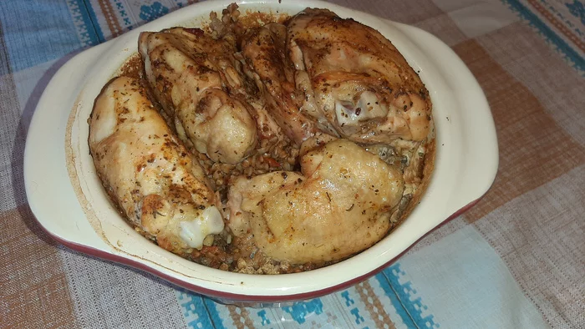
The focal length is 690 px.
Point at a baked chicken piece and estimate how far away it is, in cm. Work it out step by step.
Location: (318, 204)
Opposite edges: (228, 225), (402, 184)
Size in pixels = sqrt((402 - 228)^2 + (225 - 184)^2) = 179 px
Actual size ≈ 11.3 cm
Distance from the camera = focal length * actual size / size in pixels = 690 * 11.3 / 179 = 43.6 cm
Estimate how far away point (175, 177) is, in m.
0.426
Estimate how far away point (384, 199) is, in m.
0.441
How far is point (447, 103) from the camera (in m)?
0.486
